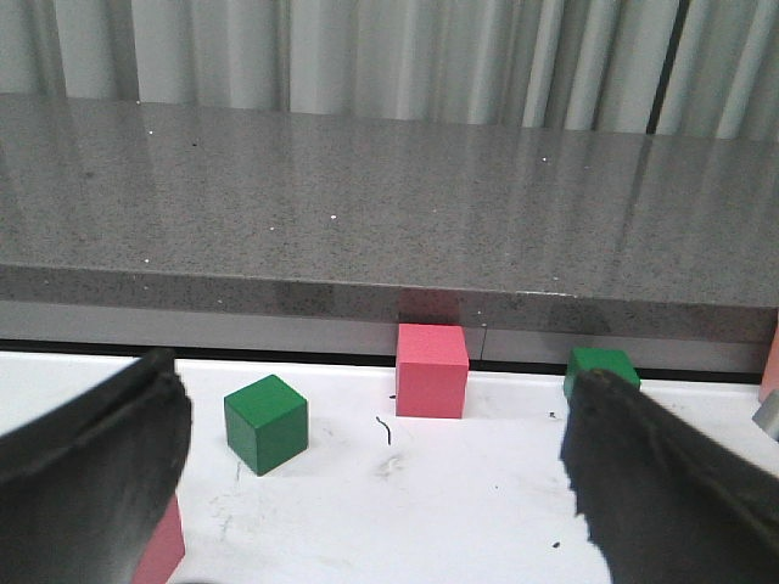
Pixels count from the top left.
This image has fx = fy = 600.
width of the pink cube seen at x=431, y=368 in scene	0.06 m.
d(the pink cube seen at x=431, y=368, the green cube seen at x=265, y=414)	0.14 m.
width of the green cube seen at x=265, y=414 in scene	0.07 m.
